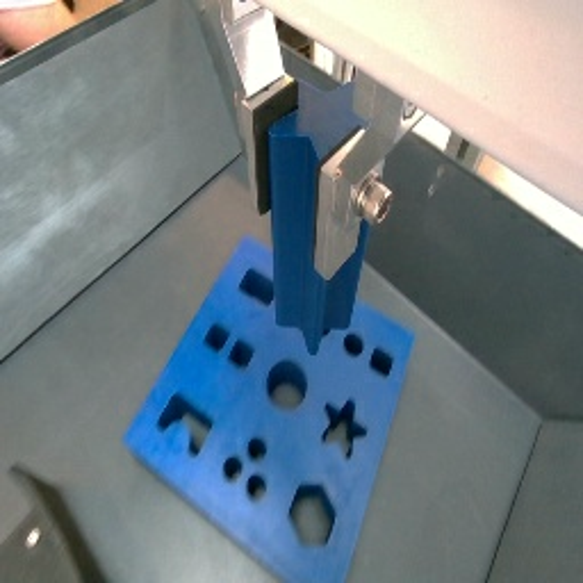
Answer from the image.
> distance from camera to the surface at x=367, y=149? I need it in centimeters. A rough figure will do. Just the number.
11
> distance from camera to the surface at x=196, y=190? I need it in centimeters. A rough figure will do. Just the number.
56
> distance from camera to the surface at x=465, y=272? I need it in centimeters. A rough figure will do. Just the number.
41
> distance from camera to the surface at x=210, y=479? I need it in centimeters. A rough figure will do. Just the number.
33
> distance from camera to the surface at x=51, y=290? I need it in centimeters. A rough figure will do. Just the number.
45
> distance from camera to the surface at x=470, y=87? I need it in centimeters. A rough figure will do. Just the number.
6
